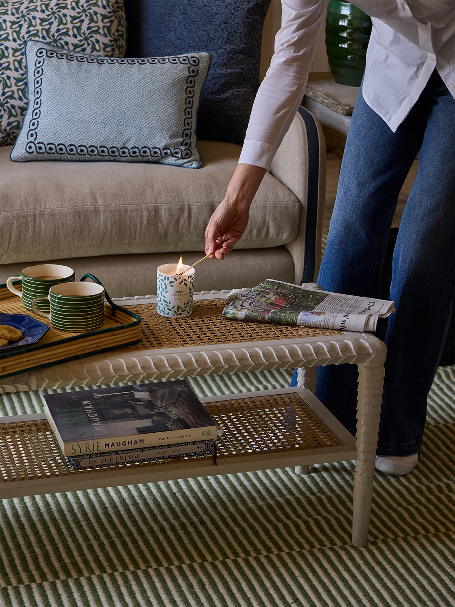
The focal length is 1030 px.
Estimate the real-world distance between the folded newspaper at (305, 306) and the blue embroidered pillow at (110, 107). Answer in m.
Answer:
0.97 meters.
Would you say the white sneaker at (397, 463) or the lit candle at (175, 290) is farther from the camera?
Answer:
The white sneaker.
Which of these two is further from the camera: the folded newspaper at (305, 306), the blue embroidered pillow at (110, 107)?
Answer:
The blue embroidered pillow.
Which is nearer in depth, the surface at (137, 403) or the surface at (122, 229)?
Answer:
The surface at (137, 403).
Please tell me the depth of the green striped mug at (74, 306) as seen from the camera. Answer in m.
Answer:
1.63 meters.
Could you work out the distance between the surface at (137, 403) and the green striped mug at (74, 306) (m)?
Answer:
0.27 meters.
What distance separates the white sneaker at (397, 463) from the lit candle at (175, 290) (m)?
Answer:
0.63 meters.
Depth check: is the surface at (384, 145) in front of the surface at (275, 353) from the camera's point of view? (yes/no)
Answer:
No.
